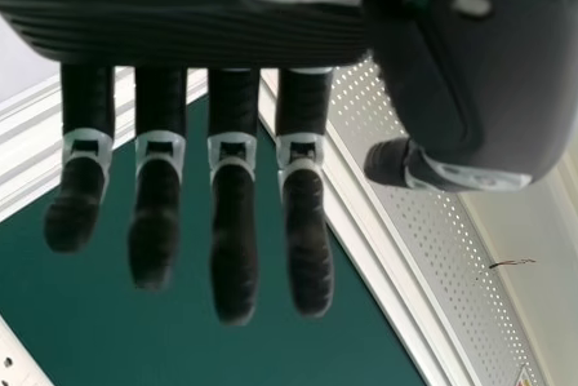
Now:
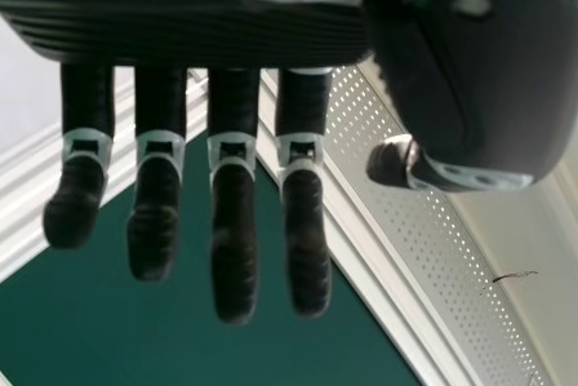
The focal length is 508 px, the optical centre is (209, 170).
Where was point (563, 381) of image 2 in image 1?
[553, 375]
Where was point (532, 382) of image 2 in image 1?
[522, 373]
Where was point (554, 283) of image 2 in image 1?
[550, 274]
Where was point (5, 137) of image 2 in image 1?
[15, 83]
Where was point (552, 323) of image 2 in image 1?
[547, 315]
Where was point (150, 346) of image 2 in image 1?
[145, 297]
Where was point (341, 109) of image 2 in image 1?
[348, 83]
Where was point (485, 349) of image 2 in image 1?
[478, 334]
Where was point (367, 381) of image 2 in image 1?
[358, 353]
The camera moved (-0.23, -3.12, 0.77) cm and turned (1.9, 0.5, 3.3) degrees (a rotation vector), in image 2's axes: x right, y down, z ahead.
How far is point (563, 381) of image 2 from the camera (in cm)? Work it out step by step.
Same point in image 1: (553, 375)
Lens distortion: too large to triangulate
Depth ~ 105.9 cm
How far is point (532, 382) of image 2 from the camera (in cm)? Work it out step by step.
Same point in image 1: (522, 373)
Lens distortion: too large to triangulate
Depth ~ 98.9 cm
